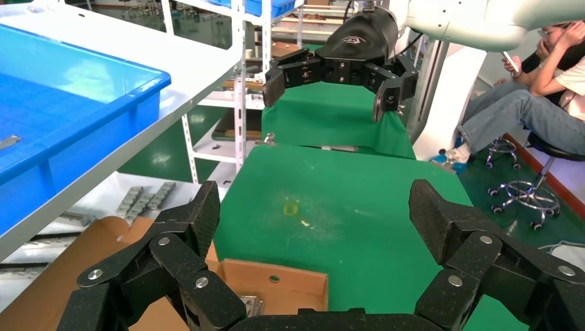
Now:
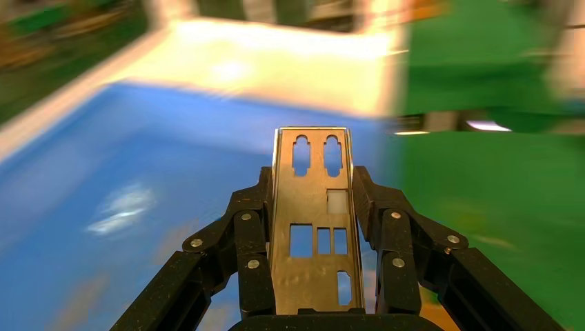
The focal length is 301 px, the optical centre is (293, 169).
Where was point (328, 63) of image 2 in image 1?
[185, 59]
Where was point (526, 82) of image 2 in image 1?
[391, 128]
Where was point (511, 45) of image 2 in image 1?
hidden
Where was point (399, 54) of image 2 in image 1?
hidden
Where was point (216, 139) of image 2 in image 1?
[40, 82]
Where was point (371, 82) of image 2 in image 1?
[212, 75]
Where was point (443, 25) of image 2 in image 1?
hidden
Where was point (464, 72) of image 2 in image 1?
[344, 113]
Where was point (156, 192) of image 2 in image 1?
out of view
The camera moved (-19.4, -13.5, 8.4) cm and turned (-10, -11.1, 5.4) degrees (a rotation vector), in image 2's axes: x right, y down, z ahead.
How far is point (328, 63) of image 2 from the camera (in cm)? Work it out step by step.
Match in image 1: (185, 59)
Lens distortion: small
Without the rotation = (185, 59) rotated by (10, 11.1, -5.4) degrees = (229, 11)
Shift in x = 229 - 328 = -99 px
Pixels from centre = 229 - 293 = -64 px
Depth = (focal length · move right - pixels from centre · move ahead) / shift = (301 · (-19.4) - (-64) · 8.4) / (-99) = (-5839.4 - (-537.6)) / (-99) = -5301.8 / (-99) = 53.6 cm
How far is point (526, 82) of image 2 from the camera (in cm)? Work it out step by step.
Match in image 1: (391, 128)
Lens distortion: small
Without the rotation = (391, 128) rotated by (10, 11.1, -5.4) degrees = (459, 53)
Shift in x = 459 - 526 = -67 px
Pixels from centre = 459 - 293 = 166 px
Depth = (focal length · move right - pixels from centre · move ahead) / shift = (301 · (-19.4) - 166 · 8.4) / (-67) = (-5839.4 - 1394.4) / (-67) = -7233.8 / (-67) = 108.0 cm
